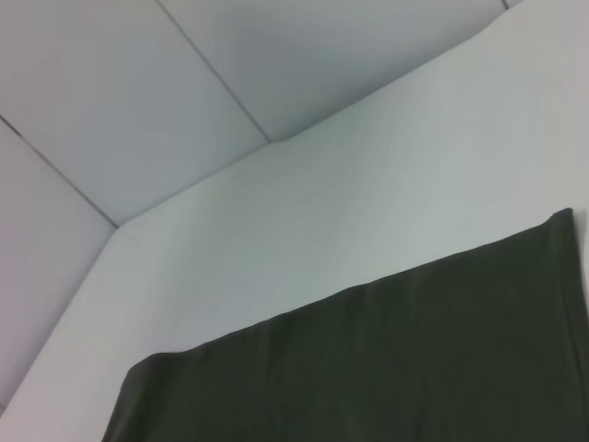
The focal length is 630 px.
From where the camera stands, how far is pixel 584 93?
589mm

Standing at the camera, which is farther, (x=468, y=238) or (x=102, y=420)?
(x=102, y=420)

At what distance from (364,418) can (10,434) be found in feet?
1.939

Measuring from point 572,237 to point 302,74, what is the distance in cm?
53.5

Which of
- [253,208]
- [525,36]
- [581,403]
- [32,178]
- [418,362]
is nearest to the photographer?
[581,403]

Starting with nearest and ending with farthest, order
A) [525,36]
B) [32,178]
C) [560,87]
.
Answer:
[560,87], [525,36], [32,178]

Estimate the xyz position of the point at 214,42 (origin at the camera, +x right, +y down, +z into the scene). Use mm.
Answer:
(-115, -256, 904)

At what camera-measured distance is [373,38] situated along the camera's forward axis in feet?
2.810

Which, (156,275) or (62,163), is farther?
(62,163)

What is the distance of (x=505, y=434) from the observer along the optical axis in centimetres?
38.4

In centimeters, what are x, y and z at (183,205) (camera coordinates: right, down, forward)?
(-18.8, -2.5, 106.1)

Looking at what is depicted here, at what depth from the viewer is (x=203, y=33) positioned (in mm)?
899

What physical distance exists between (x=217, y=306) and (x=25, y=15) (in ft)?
1.793

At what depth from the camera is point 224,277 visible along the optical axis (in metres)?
0.774

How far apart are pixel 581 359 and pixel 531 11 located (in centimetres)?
52.9

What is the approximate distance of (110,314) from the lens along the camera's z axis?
3.020 ft

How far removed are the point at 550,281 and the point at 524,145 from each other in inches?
7.12

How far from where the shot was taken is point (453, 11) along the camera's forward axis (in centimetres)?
81.2

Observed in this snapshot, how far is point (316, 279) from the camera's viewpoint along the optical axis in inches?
25.17

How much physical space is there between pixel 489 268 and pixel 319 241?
0.768 feet

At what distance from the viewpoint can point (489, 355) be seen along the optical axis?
0.434 meters

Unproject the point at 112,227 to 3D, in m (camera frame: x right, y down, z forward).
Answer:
(-0.348, 0.013, 1.203)

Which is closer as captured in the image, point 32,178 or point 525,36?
point 525,36
